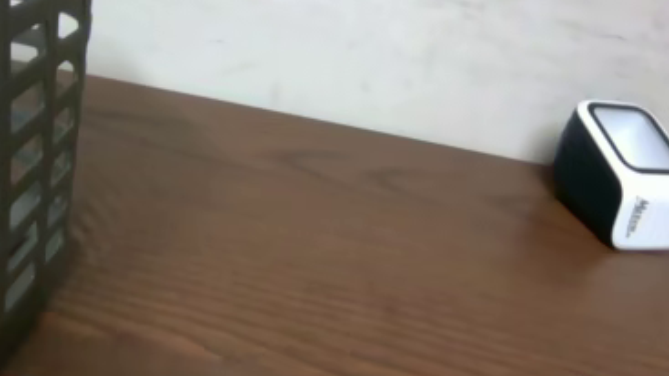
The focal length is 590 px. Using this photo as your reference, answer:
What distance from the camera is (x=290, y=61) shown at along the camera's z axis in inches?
22.91

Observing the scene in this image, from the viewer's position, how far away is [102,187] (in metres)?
0.436

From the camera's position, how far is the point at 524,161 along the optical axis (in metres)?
0.629

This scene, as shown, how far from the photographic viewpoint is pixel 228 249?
403 mm

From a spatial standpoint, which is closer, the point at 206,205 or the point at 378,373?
the point at 378,373

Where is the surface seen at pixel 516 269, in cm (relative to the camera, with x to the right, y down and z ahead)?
(13.6, 6.1, 45.3)

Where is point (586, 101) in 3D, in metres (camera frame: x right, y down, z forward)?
(0.220, -0.076, 0.538)

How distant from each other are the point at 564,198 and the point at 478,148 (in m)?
0.100

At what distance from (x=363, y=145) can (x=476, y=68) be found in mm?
130

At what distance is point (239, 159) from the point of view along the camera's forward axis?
1.680 feet

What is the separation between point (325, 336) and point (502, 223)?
8.80 inches

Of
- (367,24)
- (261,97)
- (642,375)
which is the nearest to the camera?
(642,375)

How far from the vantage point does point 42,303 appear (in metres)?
0.322

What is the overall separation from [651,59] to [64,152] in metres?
0.524

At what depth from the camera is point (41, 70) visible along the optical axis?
0.234 meters

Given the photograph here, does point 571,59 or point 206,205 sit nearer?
point 206,205

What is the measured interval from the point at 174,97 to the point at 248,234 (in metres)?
0.234

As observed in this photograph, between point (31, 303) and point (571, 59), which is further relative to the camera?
point (571, 59)

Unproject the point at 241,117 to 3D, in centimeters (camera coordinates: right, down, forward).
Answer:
(-9.3, -6.9, 58.5)

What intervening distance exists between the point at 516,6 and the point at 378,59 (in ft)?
0.433

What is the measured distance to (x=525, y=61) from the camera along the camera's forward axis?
1.885 ft

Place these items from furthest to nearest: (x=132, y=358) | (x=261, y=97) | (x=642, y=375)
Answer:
(x=261, y=97) > (x=642, y=375) > (x=132, y=358)

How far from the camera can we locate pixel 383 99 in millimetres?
600
